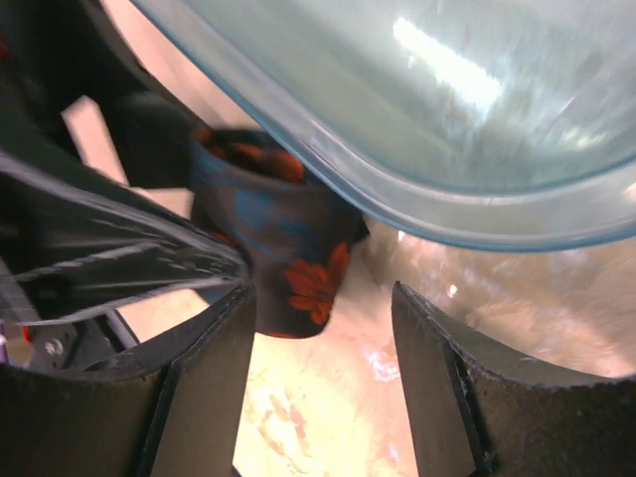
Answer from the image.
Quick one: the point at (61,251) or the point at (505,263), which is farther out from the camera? point at (505,263)
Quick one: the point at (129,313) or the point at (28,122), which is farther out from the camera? point at (129,313)
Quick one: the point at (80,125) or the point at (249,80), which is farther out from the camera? point at (80,125)
